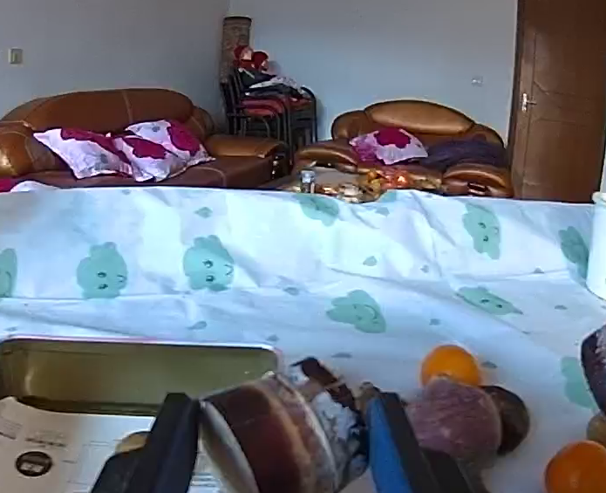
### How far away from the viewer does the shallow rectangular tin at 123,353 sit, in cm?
25.4 centimetres, roughly.

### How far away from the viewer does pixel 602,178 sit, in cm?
401.6 centimetres, roughly.

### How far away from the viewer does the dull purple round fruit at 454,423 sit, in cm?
21.1 centimetres, roughly.

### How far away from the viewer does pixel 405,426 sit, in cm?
10.2 centimetres, roughly.

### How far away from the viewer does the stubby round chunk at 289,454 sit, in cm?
10.4 centimetres, roughly.

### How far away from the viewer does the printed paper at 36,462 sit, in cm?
21.5 centimetres, roughly.

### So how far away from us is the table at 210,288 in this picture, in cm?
I'd say 43.6 centimetres.

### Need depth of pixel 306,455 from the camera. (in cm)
About 10.5 centimetres from the camera.

